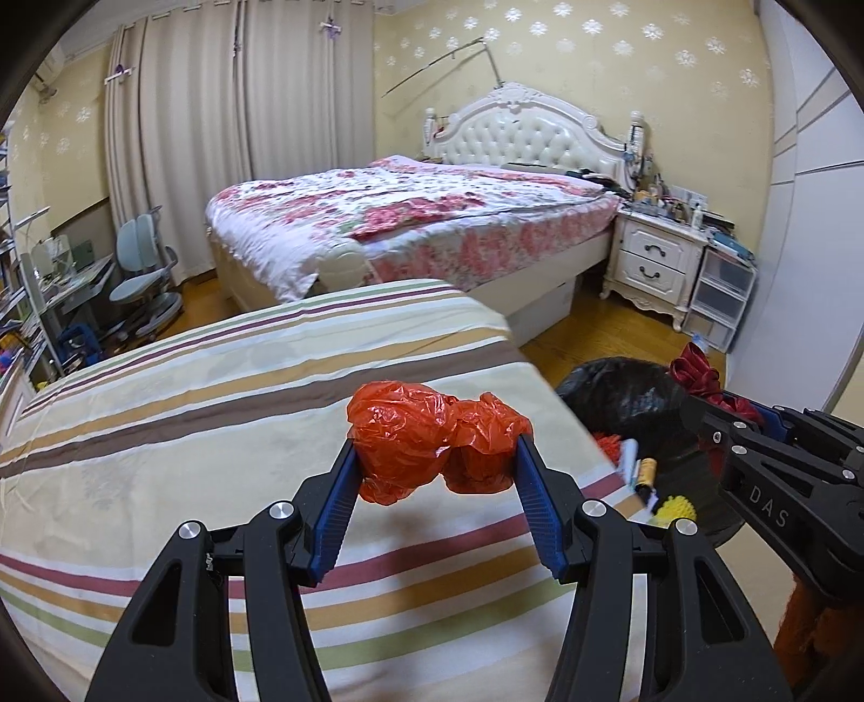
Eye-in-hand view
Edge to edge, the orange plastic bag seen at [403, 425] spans 3.0 cm.
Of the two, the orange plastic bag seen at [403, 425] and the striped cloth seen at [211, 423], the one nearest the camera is the orange plastic bag.
